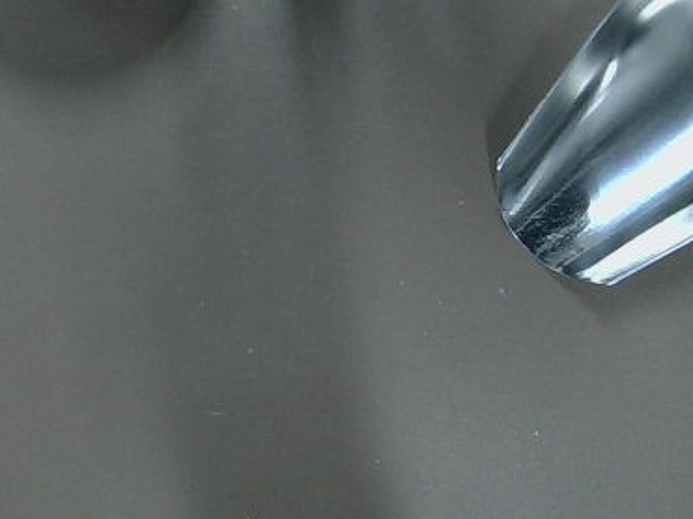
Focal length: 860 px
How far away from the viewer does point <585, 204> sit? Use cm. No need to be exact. 36cm.
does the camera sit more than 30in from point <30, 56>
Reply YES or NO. NO.
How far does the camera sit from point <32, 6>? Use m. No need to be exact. 0.40m.
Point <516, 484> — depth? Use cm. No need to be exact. 37cm.
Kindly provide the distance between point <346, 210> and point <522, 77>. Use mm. 96mm.
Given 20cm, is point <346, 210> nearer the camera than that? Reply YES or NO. NO.
